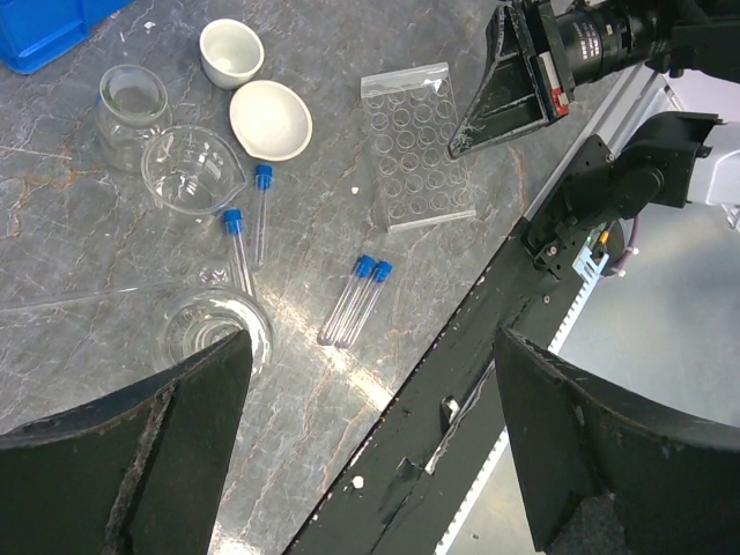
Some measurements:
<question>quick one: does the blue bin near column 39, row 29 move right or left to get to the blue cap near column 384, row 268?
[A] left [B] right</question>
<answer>[B]</answer>
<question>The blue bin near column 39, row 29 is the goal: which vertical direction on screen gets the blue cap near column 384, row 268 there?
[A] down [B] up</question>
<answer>[B]</answer>
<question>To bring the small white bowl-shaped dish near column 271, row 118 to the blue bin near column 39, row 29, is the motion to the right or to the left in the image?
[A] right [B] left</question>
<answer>[B]</answer>
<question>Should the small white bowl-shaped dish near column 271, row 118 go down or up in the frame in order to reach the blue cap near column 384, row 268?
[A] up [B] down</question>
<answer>[B]</answer>
